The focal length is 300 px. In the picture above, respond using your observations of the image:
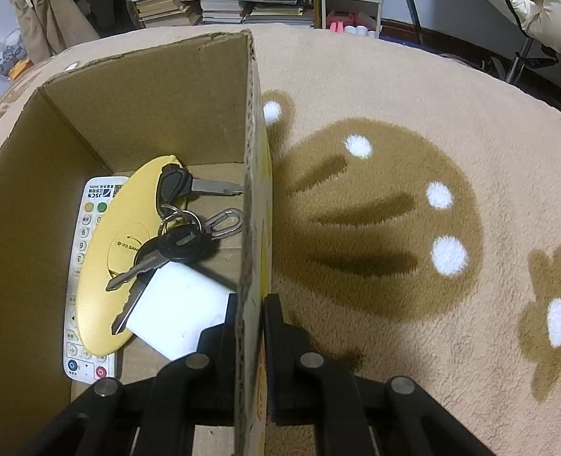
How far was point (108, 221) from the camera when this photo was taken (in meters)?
0.172

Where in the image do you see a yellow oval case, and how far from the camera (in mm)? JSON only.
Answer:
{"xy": [122, 253], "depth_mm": 167}

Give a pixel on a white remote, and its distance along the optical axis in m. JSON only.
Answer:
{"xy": [72, 291], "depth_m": 0.162}

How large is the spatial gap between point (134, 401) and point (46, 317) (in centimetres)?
13.8

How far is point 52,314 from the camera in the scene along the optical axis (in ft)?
0.477

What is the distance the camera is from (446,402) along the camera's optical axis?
139 mm

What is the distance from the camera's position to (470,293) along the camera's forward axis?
16.5 centimetres

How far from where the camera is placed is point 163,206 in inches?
7.16

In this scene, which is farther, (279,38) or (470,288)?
(279,38)

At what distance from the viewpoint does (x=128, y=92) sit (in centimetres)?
14.7

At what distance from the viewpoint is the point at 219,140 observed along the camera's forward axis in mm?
191

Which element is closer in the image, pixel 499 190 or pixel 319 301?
pixel 319 301

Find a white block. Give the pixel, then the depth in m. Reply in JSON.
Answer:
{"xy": [181, 309], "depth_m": 0.148}

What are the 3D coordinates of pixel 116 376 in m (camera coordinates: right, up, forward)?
(-0.103, -0.096, 0.151)

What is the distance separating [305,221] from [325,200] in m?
0.021

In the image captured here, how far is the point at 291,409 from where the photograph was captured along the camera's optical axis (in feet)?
0.206

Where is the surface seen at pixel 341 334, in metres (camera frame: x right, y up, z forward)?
(0.037, -0.062, 0.163)

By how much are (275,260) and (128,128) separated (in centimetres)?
13.3

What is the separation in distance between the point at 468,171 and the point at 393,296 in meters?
0.128

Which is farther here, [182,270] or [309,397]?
[182,270]
